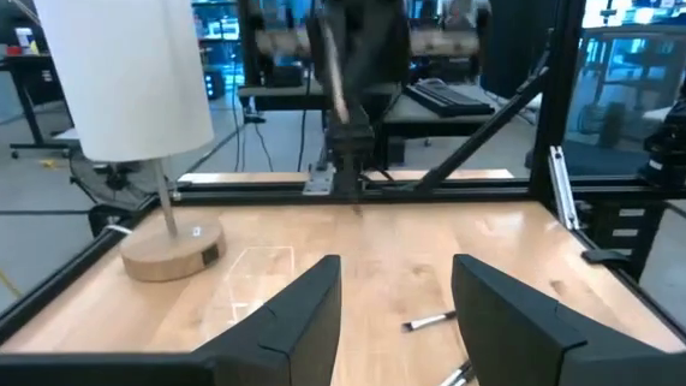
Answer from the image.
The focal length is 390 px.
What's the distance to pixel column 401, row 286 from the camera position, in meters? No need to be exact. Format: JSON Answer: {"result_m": 0.49}
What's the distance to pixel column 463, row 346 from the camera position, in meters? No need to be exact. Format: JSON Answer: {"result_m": 0.39}
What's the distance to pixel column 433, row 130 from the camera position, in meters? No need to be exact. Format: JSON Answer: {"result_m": 1.10}
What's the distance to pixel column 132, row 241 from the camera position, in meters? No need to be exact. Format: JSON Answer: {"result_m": 0.57}
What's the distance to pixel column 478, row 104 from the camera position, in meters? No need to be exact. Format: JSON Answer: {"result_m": 1.09}
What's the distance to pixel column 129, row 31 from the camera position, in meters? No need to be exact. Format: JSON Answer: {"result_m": 0.42}
